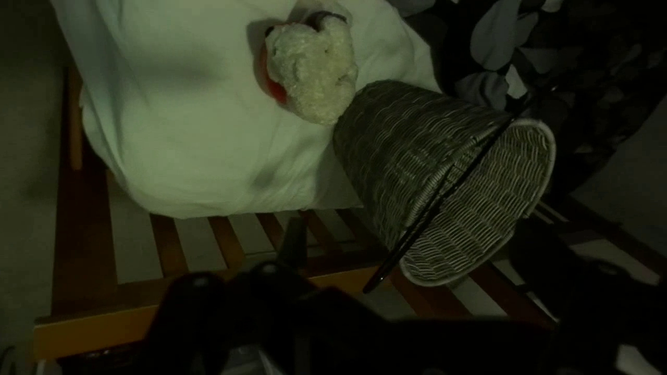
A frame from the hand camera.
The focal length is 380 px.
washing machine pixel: Not in this picture.
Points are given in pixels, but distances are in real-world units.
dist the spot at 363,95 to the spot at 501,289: 0.617 m.
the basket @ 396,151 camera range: 0.526 m.
